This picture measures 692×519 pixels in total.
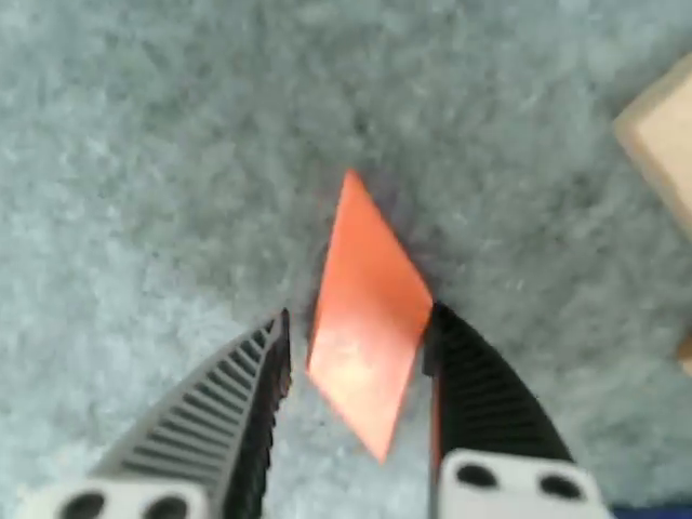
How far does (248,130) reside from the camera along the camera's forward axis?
0.101 meters

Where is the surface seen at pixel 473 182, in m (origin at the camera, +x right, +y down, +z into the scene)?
(0.028, -0.017, 0.105)

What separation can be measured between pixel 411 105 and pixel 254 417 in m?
0.068

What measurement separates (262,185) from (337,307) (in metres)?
0.032

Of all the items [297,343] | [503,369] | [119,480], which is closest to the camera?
[119,480]

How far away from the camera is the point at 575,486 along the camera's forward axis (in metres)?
0.073

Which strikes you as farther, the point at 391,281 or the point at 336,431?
the point at 336,431

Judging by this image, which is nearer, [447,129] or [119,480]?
[119,480]

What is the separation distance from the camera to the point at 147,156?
10.3 centimetres

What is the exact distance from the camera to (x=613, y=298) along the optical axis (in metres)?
0.117

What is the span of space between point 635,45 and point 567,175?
0.089ft

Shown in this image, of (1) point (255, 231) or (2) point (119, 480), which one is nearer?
(2) point (119, 480)

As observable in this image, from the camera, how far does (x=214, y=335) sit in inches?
4.73

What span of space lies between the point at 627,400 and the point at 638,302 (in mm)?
29

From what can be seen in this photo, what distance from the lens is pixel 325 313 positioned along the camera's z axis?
109mm

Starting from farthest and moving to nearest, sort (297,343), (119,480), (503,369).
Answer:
(297,343), (503,369), (119,480)

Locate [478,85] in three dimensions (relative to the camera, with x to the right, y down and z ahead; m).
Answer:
(0.027, -0.034, 0.098)

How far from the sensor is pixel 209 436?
84mm

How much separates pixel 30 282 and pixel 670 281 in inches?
5.90

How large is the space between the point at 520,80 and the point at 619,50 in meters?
0.019

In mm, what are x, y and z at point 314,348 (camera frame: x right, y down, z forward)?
(-7, 21, 113)

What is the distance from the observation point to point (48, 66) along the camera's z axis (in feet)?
0.314

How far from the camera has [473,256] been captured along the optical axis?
0.368ft
